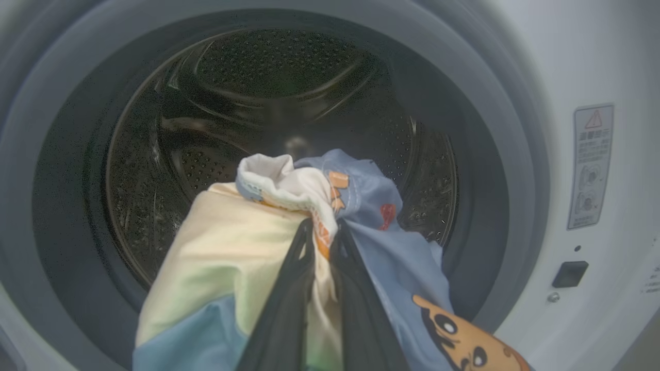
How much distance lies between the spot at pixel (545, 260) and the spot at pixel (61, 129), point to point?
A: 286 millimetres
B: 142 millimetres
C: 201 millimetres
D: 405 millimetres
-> A
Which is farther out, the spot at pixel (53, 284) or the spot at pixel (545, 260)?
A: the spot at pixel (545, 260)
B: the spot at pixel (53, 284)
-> A
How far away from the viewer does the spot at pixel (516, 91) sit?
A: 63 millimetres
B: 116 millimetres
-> B
